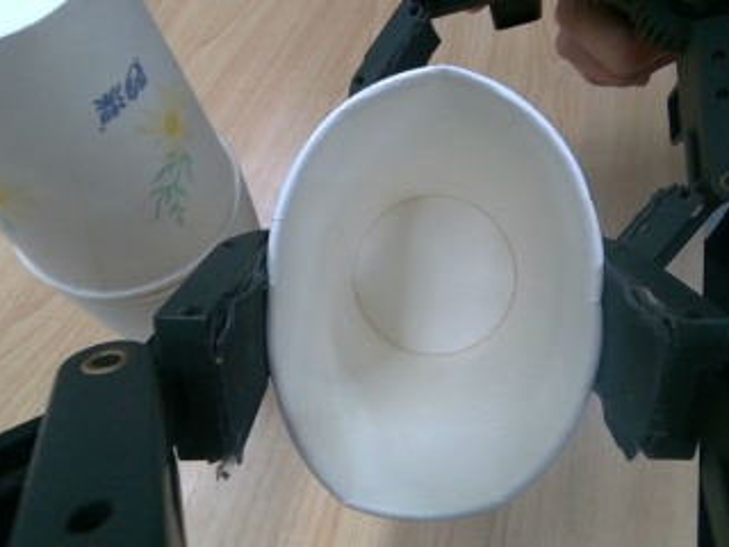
estimated 3D distance, pixel (x=361, y=83) to pixel (x=691, y=71) = 10.0 centimetres
estimated 3D distance, pixel (x=297, y=397) to pixel (x=515, y=381) = 4.3 centimetres
estimated 3D distance, pixel (x=347, y=215) to pixel (x=167, y=203) = 5.6 centimetres
